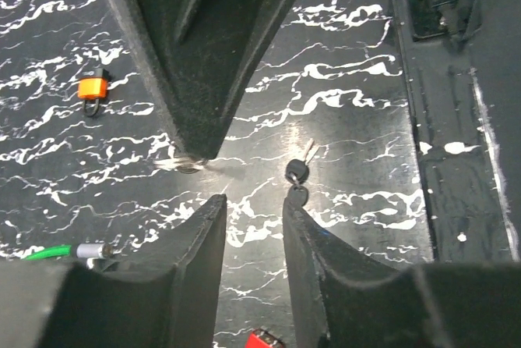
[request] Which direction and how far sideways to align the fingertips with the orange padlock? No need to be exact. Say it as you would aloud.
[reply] Left: ten inches
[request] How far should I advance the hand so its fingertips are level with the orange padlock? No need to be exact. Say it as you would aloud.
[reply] Thirteen inches
